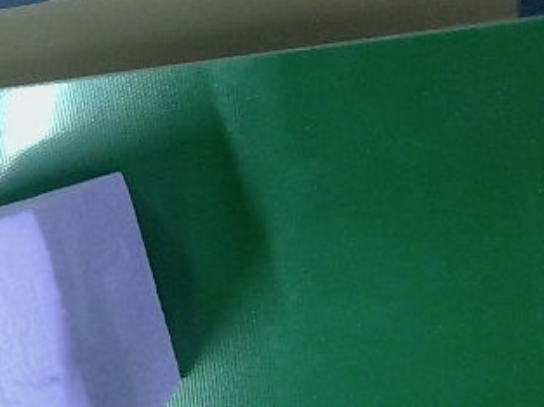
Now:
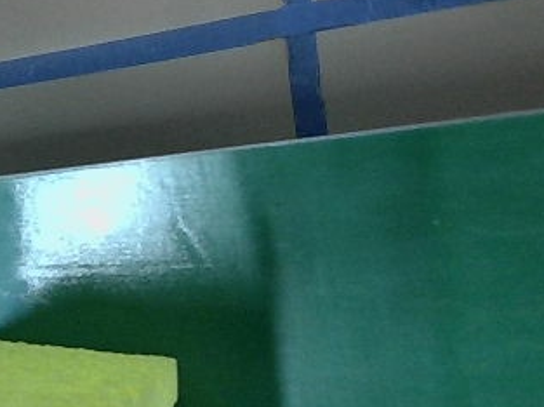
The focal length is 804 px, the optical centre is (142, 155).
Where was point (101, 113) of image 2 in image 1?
[296, 6]
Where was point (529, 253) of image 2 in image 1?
out of view
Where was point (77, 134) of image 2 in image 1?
[266, 29]
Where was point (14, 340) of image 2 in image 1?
moved
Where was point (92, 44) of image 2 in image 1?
out of view
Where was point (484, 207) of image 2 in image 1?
out of view
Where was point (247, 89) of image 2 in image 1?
out of view
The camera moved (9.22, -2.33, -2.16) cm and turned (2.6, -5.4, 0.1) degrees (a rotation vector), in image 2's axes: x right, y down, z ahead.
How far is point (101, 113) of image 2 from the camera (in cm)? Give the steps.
Same point in image 1: (296, 6)
Lens distortion: small
Without the rotation = (296, 6) rotated by (-2.6, 5.4, -0.1) degrees = (375, 40)
Parallax in x = 375 - 101 = 274 px
Pixels from centre = 375 - 142 = 233 px
Depth = (focal length * move right - pixels from centre * move ahead) / parallax = (804 * 9.22 - 233 * (-2.16)) / 274 = (7412.88 - (-503.28)) / 274 = 7916.16 / 274 = 28.9 cm
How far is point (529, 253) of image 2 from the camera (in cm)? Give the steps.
Same point in image 1: out of view, so can't triangulate
Depth ~ 18.0 cm
